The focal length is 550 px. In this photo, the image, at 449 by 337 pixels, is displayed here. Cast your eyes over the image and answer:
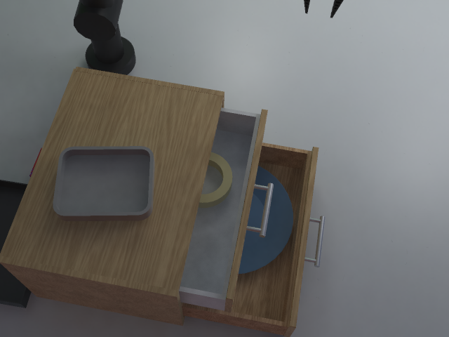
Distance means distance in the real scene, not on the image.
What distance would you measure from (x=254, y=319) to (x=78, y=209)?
0.366 metres

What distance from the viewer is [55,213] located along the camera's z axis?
931 mm

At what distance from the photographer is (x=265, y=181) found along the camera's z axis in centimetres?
117.8

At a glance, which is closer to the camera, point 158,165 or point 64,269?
point 64,269

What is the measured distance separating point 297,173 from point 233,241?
0.321 meters

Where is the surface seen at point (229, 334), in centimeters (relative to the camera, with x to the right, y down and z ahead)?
(1.0, 31.9, 105.8)

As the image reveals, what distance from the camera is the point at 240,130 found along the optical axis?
3.666 ft

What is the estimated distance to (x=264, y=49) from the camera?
4.539 ft

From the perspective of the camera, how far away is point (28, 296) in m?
1.075

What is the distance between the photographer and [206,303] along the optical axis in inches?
37.16

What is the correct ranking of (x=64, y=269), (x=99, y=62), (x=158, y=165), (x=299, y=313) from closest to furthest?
1. (x=64, y=269)
2. (x=158, y=165)
3. (x=299, y=313)
4. (x=99, y=62)

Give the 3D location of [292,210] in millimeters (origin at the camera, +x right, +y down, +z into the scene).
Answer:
(145, 90, 1166)

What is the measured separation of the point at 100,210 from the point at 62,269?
0.375 feet

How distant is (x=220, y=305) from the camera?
93.8 cm

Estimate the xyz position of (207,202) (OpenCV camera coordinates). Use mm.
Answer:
(-32, 64, 1031)

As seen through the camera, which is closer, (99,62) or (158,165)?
(158,165)

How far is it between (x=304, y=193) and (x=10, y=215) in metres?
0.616

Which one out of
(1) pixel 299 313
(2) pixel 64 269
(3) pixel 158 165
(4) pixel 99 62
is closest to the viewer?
(2) pixel 64 269

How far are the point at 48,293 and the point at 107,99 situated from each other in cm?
38.0

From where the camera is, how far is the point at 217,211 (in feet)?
3.440

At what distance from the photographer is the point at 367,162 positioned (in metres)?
1.240

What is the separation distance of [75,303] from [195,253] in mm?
267
